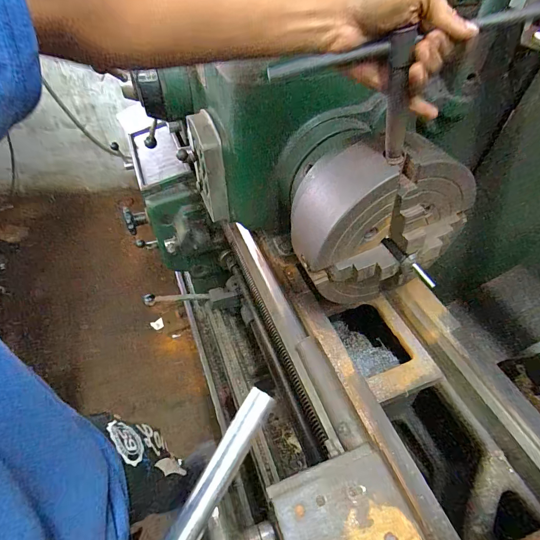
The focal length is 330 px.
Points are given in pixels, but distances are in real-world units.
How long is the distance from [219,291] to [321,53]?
66.4 cm

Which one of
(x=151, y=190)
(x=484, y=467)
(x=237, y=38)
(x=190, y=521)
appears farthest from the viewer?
(x=151, y=190)

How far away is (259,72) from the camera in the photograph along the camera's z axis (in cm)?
44.6

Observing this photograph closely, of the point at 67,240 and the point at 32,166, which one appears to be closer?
the point at 32,166

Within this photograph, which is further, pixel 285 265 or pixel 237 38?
pixel 285 265

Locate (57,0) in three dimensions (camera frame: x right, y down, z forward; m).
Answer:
(-0.154, -0.194, 0.253)

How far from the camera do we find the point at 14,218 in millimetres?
2134

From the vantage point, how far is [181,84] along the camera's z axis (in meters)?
0.658

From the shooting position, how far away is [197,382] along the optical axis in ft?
4.727

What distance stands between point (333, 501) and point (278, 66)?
46.6cm

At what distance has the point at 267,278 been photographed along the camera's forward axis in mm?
633

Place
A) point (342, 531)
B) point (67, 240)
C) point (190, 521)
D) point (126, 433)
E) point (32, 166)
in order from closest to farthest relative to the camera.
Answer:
point (190, 521) → point (342, 531) → point (126, 433) → point (32, 166) → point (67, 240)

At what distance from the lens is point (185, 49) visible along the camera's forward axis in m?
0.304

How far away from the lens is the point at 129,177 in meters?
2.180

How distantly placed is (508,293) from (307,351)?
2.896ft

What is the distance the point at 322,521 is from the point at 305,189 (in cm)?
40.0

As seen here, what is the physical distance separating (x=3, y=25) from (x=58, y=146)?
204.8 centimetres

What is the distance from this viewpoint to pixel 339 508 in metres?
0.365

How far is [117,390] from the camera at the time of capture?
1.466 m

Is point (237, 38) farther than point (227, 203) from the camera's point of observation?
No

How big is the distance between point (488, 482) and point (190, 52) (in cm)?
64.9

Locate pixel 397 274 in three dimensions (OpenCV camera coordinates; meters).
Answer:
(0.173, 0.006, 0.450)

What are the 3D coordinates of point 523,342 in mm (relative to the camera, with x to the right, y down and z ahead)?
(770, 220, 996)
